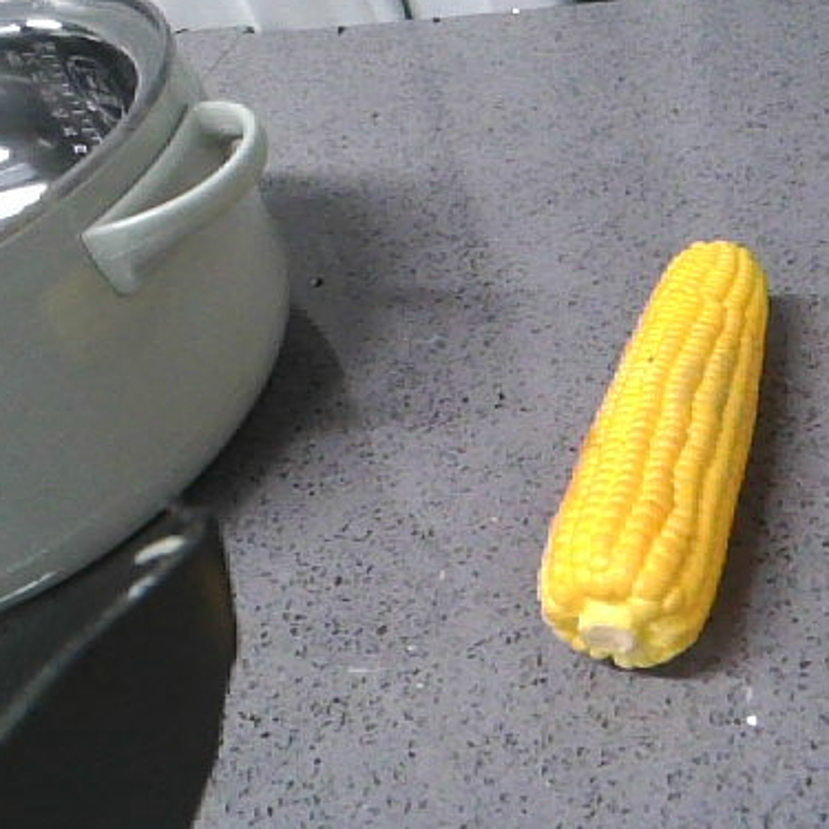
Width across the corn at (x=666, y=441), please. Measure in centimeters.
4.9
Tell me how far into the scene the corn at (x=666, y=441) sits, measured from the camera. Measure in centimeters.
31.1
